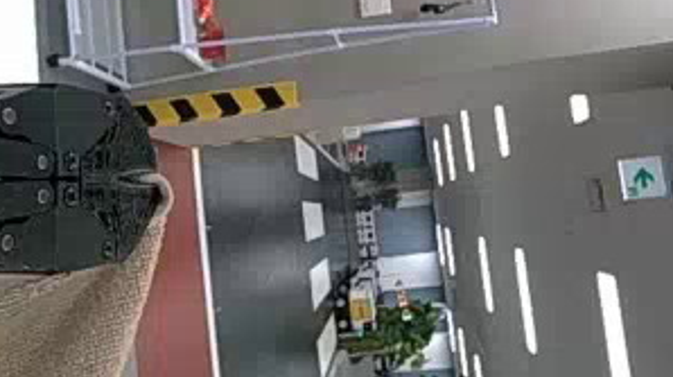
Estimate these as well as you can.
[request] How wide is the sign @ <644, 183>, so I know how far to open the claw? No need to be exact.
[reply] 0.2 m
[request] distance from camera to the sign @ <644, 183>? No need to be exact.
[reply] 2.7 m
